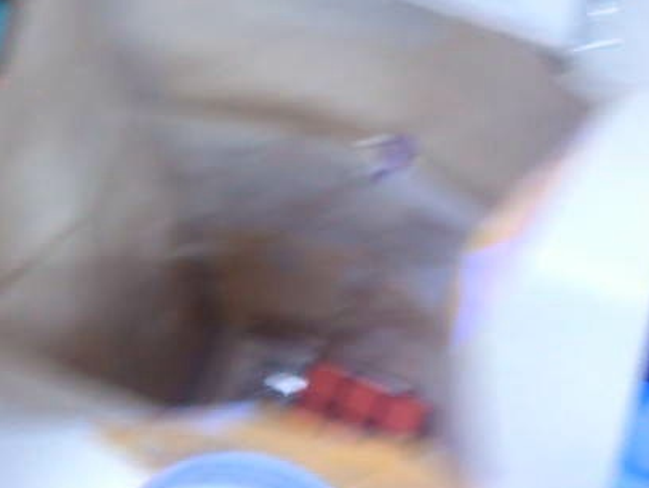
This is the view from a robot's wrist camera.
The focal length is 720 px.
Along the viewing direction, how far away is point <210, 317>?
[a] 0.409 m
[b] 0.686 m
[a]
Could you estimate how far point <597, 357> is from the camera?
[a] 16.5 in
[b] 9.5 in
[a]
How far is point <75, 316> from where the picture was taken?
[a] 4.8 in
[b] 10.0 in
[b]
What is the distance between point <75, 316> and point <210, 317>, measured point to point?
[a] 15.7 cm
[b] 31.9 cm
[a]
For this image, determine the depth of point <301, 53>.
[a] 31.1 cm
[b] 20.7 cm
[b]
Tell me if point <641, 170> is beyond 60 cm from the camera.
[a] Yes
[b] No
[b]
